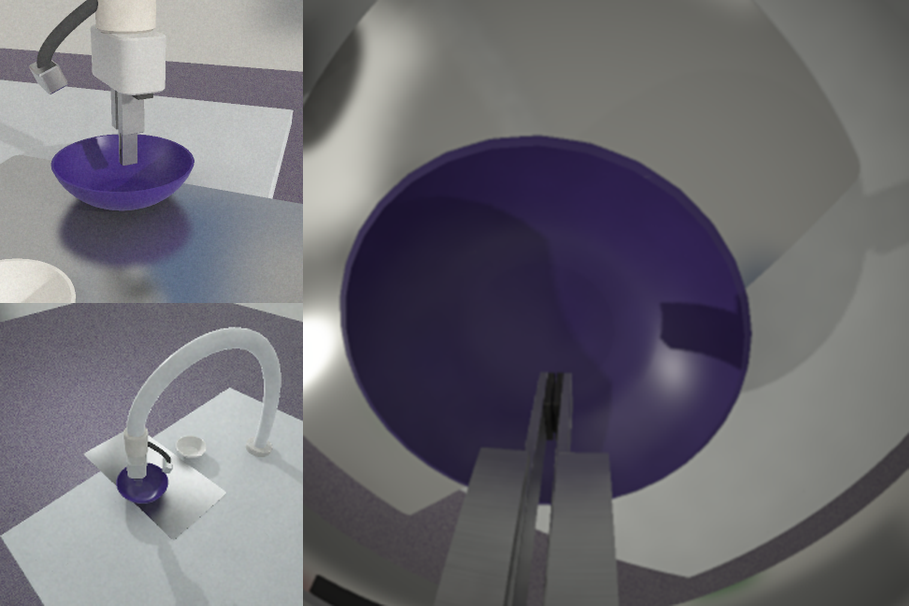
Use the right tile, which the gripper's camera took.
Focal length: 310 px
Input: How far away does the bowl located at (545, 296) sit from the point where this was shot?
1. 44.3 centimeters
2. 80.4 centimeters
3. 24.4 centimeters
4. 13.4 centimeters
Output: 4
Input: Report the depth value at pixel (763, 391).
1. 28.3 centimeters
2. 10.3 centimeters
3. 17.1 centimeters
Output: 3
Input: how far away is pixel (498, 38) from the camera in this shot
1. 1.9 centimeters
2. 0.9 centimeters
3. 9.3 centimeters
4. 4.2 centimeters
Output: 3
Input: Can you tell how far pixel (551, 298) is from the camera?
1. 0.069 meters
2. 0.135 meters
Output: 2
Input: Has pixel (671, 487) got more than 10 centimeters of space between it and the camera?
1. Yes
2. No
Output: 1
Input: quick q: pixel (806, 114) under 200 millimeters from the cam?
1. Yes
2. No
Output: 1
